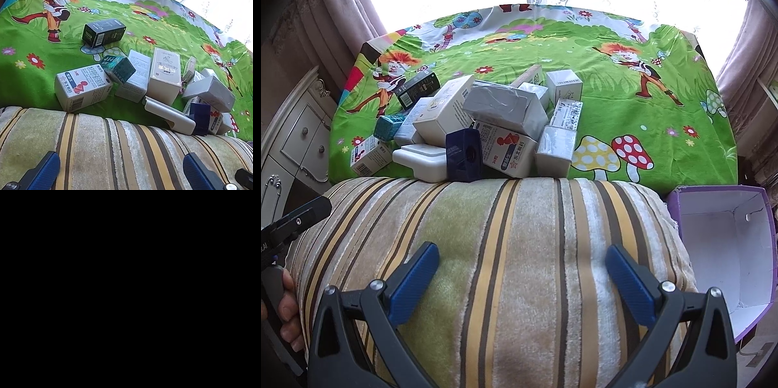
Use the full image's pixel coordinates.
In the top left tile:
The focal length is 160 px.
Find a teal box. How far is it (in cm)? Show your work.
Position in the image: (120, 70)
Endpoints: (107, 75), (128, 59)
Apparent size = √((128 - 107)² + (75 - 59)²) = 26 px
Actual size ≈ 3.5 cm
Distance = focal length · actual size / apparent size = 160 · 3.5 / 26 = 21.5 cm
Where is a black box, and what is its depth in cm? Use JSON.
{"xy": [104, 33], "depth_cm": 27.8}
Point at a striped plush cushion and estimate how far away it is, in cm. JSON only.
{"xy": [113, 187], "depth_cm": 10.6}
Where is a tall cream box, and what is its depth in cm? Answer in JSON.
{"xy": [165, 76], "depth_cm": 23.8}
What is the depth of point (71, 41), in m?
0.28
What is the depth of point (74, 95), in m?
0.18
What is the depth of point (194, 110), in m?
0.23
